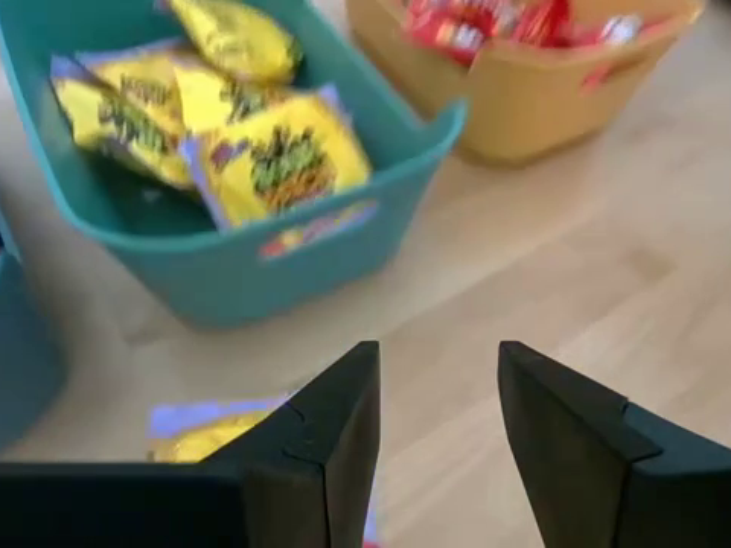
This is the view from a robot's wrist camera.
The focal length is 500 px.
- the yellow candy packet located at 111,128 overall length (centimetres): 7.4
- greater camera distance (the yellow candy packet located at 111,128, the orange bin): orange bin
- dist the yellow candy packet located at 111,128 to the orange bin located at 538,104 (centimetres): 19.0
